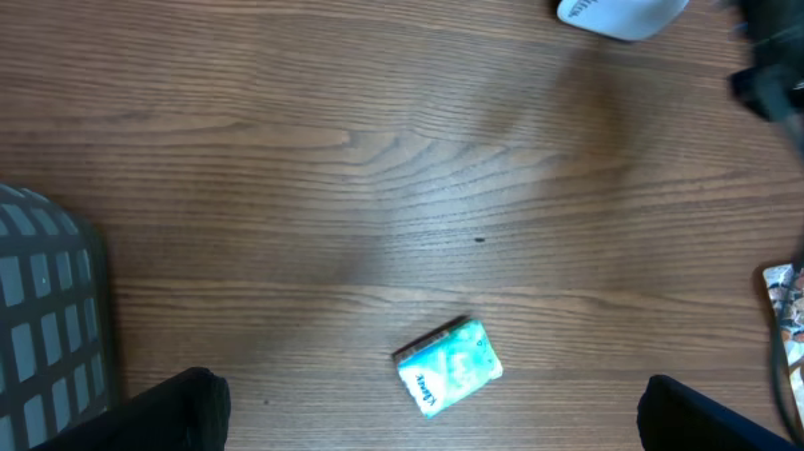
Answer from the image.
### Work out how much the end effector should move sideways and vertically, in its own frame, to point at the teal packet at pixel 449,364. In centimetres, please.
Right 1.5cm, down 16.5cm.

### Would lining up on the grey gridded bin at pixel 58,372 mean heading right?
No.

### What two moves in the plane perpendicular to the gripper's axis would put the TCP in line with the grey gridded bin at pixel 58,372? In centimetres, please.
Left 19.9cm, down 9.2cm.

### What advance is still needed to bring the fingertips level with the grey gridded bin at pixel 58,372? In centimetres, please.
10.4cm.

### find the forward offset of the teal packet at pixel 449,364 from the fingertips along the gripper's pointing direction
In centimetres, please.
19.3cm.

